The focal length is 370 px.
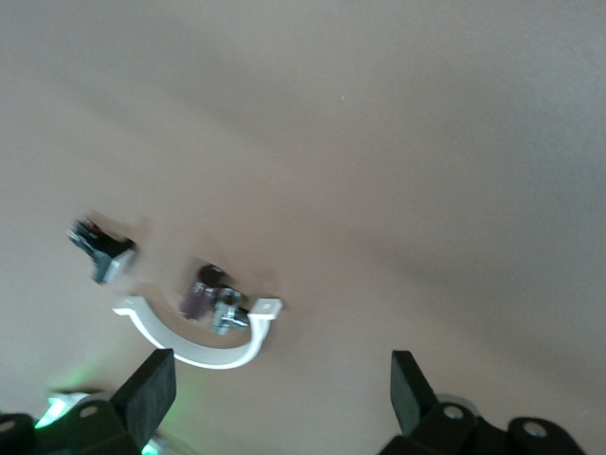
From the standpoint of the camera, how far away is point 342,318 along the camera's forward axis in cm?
37.4

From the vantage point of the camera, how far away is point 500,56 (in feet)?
0.752

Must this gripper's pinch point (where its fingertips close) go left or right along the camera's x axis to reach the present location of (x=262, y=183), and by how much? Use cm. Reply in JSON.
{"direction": "left", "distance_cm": 2.7}

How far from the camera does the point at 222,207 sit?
0.337 metres

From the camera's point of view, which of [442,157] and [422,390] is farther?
[442,157]

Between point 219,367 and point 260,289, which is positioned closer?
point 260,289

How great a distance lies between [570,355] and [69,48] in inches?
19.94

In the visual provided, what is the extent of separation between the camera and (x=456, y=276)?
1.043 ft

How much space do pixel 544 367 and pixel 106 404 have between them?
38.2 cm

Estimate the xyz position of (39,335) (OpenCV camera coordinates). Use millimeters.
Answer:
(-382, 148, 521)

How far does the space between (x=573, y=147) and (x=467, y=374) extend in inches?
9.56

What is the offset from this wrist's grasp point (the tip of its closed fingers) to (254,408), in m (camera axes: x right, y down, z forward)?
(-0.060, 0.177, 0.331)

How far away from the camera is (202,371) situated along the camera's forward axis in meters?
0.478

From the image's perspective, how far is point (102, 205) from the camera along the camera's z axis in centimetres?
36.8

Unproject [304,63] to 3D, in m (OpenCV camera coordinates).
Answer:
(-0.001, -0.118, 0.258)

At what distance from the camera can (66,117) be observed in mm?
325

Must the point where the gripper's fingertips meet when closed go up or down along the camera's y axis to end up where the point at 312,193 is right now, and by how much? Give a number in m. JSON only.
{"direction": "up", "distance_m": 0.094}

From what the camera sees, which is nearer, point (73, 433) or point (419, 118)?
point (73, 433)

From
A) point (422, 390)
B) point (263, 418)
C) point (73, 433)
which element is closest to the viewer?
point (73, 433)

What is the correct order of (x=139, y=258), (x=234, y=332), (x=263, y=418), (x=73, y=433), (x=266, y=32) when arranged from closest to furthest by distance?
(x=73, y=433), (x=266, y=32), (x=139, y=258), (x=234, y=332), (x=263, y=418)

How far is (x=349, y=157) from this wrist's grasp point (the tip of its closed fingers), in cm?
17.6

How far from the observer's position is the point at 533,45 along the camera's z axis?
223 millimetres

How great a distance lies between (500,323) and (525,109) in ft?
0.630

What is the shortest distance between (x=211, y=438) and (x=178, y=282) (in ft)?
1.017

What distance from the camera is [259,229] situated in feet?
1.116

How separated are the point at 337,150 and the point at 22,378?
2.158 feet

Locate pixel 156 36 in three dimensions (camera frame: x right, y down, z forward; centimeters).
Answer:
(-11.1, -14.5, 27.1)
